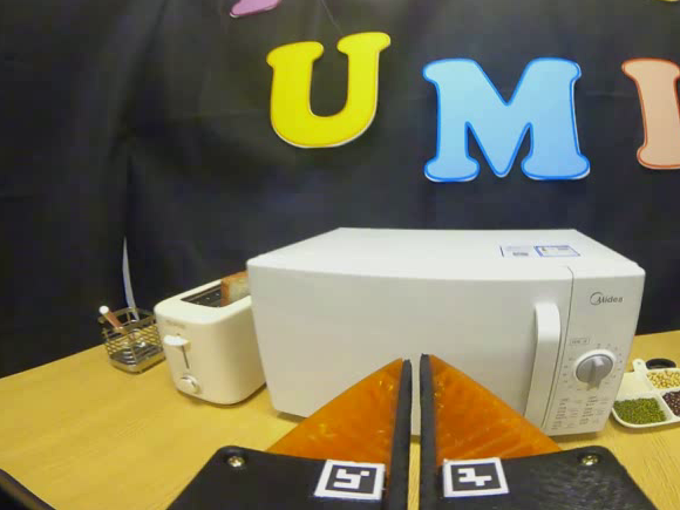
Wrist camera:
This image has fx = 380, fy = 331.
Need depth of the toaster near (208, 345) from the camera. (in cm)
approx. 44.1 cm

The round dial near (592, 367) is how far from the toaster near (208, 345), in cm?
approx. 41.8 cm

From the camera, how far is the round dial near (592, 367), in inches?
approx. 11.4 in

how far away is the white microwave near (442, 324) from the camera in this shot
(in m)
approx. 0.334 m

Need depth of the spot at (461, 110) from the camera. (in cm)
approx. 70.0 cm

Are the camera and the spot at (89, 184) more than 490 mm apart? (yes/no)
yes

